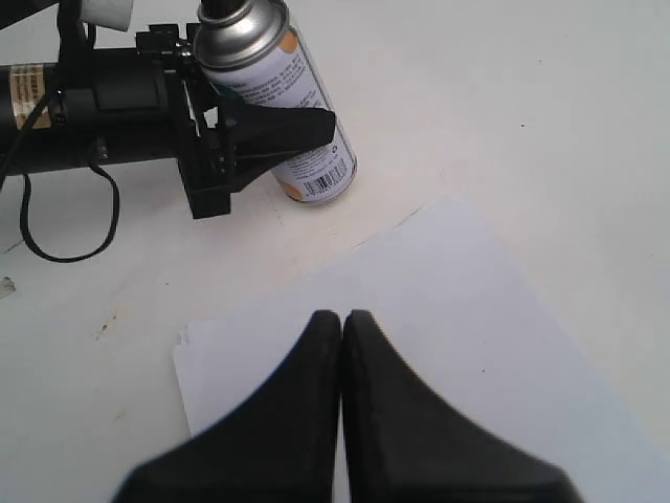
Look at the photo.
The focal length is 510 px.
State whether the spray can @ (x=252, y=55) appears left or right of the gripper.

Left for the spray can @ (x=252, y=55).

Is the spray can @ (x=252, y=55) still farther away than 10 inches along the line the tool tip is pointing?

No

